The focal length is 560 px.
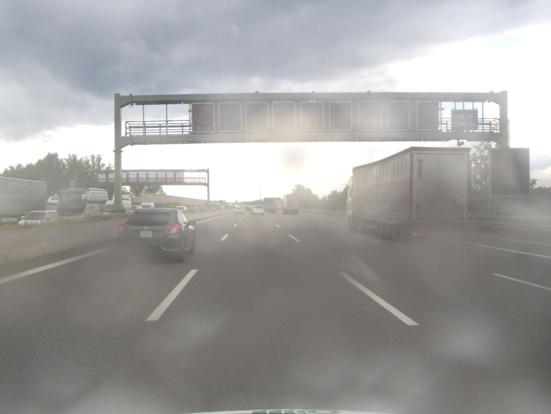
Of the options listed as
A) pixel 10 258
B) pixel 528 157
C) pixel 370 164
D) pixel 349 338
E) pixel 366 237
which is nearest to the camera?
pixel 349 338

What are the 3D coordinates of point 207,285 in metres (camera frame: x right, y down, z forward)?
(-1.35, 1.47, 11.01)

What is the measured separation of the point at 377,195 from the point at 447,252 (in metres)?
10.7

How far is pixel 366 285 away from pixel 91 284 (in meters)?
5.51

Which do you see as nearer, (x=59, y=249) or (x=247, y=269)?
(x=247, y=269)

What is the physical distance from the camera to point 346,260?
16.3 m

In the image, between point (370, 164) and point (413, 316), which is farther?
point (370, 164)

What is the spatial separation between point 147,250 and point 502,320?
795 cm

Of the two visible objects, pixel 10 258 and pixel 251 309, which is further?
pixel 10 258

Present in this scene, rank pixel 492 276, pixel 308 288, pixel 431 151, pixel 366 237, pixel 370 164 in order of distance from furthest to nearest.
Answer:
pixel 370 164 → pixel 366 237 → pixel 431 151 → pixel 492 276 → pixel 308 288

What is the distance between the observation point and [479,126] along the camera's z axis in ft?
116

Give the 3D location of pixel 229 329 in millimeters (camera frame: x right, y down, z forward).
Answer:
(-581, 1473, 7024)

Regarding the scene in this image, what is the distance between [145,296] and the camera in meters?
9.45

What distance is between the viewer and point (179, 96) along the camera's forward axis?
3583 cm

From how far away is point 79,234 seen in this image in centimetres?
2018

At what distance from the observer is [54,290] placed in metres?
9.93

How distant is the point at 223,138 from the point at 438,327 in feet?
97.6

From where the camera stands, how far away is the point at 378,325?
7.33 metres

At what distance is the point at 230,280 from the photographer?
11656 mm

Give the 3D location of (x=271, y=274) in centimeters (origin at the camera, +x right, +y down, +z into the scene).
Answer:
(-9, 148, 1287)

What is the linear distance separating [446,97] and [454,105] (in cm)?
73

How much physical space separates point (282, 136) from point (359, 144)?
5032 mm

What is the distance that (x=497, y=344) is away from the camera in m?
6.45
